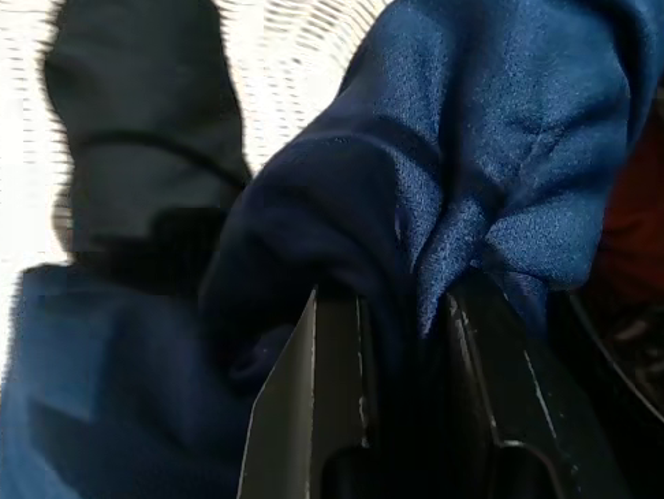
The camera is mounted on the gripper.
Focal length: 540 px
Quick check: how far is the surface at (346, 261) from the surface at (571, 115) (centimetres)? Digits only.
5.2

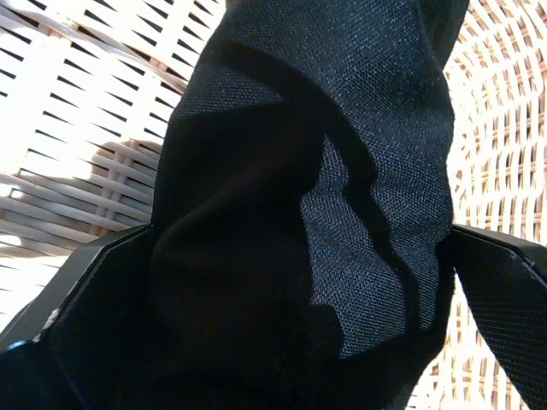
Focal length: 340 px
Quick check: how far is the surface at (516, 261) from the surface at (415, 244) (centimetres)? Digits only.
2.1

